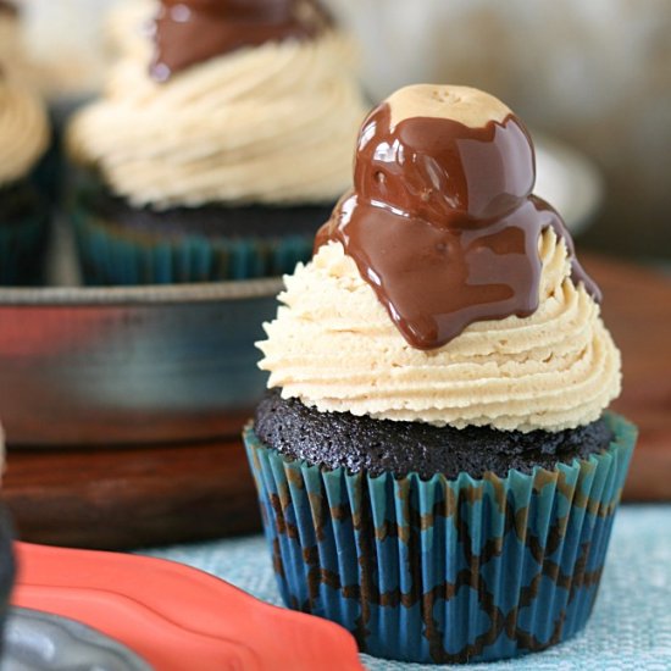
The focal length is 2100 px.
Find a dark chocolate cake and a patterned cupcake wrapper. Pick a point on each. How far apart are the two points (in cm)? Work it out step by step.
Dark chocolate cake: pixel (416, 443), depth ≈ 36.6 cm
Patterned cupcake wrapper: pixel (442, 553), depth ≈ 37.0 cm
Difference in the image plane ≈ 2.0 cm
Depth difference = 37.0 - 36.6 = 0.4 cm
Straight-line distance = √(difference in the image plane² + depth difference²) = √(2.0² + 0.4²) = 2.0 cm
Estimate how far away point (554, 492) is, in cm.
37.0
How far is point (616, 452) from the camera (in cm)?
38.1
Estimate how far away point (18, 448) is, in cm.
45.2
